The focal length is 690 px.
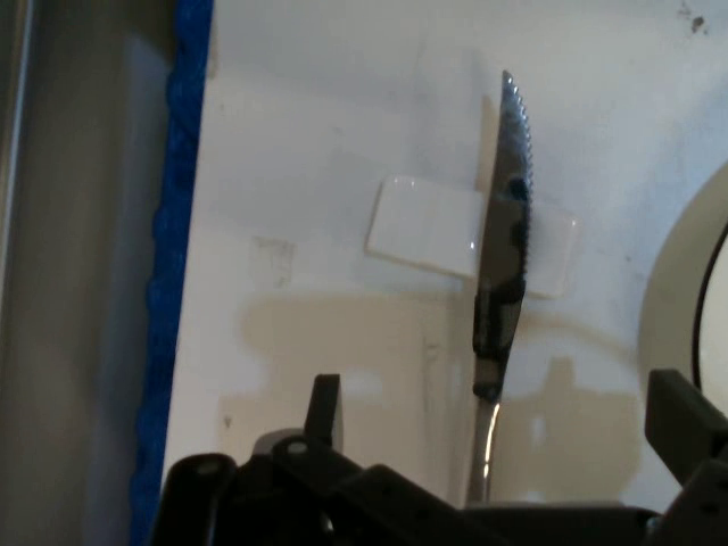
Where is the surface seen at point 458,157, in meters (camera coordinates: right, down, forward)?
(0.038, -0.046, 0.274)

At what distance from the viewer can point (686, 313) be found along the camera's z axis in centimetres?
25.9

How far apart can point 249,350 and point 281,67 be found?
12.0cm

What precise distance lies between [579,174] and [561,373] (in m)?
0.077

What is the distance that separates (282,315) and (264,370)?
24mm

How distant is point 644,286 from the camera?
0.859 feet

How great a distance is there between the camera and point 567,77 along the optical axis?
0.266m

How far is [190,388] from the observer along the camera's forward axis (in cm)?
29.6

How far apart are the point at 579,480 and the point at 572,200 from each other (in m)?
0.108

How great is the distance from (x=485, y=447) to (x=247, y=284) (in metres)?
0.118

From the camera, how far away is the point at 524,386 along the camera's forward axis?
0.270m

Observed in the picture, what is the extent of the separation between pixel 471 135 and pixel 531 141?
0.023 meters

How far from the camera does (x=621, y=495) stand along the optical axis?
0.265 metres

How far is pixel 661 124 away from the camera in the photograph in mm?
260

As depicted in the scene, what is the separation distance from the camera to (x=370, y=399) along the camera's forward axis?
0.924ft

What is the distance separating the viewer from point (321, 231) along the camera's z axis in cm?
28.5

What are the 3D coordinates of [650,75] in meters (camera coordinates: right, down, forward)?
(0.107, -0.074, 0.261)

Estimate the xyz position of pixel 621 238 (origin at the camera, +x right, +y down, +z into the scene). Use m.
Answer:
(0.098, -0.013, 0.263)
